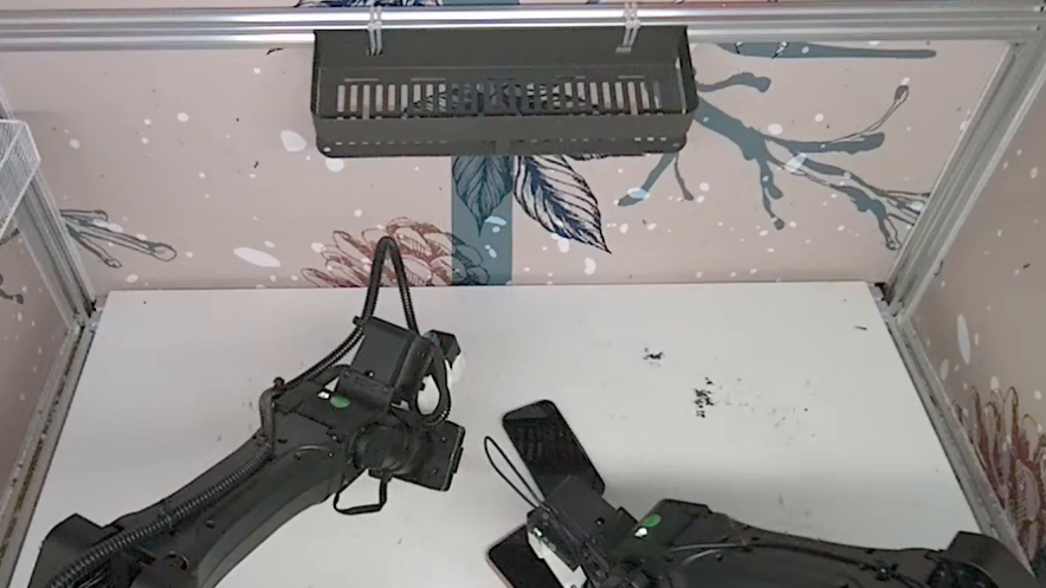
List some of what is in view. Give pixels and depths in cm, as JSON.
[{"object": "black wire basket", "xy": [370, 96], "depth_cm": 95.8}]
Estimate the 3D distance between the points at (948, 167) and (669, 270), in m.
0.37
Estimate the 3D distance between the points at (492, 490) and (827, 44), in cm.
65.0
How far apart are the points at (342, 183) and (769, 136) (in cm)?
55.0
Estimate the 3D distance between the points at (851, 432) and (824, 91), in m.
0.42
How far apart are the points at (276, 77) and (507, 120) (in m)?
0.28
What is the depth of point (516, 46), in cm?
94.7
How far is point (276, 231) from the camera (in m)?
1.20
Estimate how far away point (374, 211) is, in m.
1.18
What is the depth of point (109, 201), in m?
1.16
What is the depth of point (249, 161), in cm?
111.0
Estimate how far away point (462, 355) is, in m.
0.86
